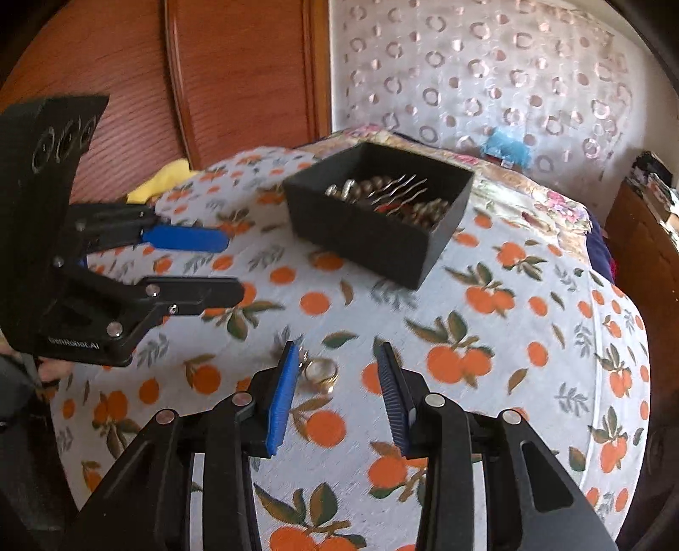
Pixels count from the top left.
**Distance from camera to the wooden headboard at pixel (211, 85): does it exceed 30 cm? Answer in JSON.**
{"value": true}

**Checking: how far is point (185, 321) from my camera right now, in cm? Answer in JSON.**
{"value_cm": 17.7}

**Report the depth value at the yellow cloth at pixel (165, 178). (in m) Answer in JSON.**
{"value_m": 0.533}

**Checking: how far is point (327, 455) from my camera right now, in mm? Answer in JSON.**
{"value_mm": 117}

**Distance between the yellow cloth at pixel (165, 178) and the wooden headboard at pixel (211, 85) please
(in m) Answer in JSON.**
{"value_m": 0.469}

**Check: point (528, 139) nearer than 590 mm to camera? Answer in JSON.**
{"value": false}

